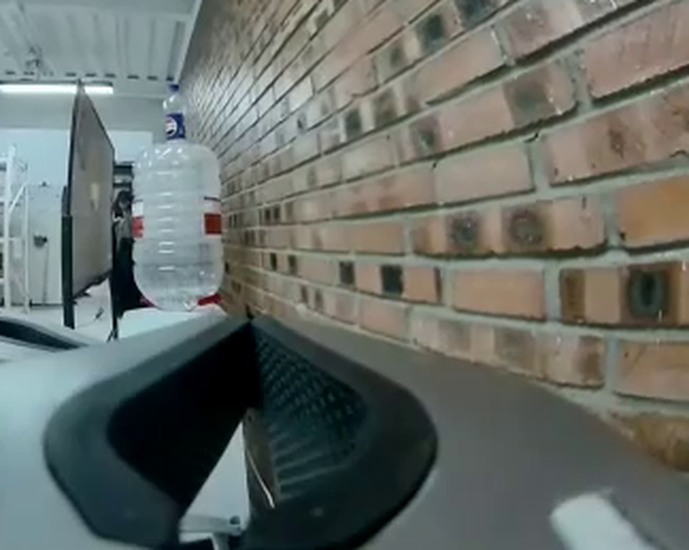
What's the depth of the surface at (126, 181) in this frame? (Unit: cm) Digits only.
321.0
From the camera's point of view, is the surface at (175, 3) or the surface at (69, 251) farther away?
surface at (175, 3)
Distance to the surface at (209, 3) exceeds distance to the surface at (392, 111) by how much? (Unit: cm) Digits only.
71.1
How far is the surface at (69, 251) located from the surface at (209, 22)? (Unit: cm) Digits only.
126.5
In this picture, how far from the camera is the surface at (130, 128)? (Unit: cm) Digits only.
290.5
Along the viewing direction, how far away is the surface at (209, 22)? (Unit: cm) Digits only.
112.7
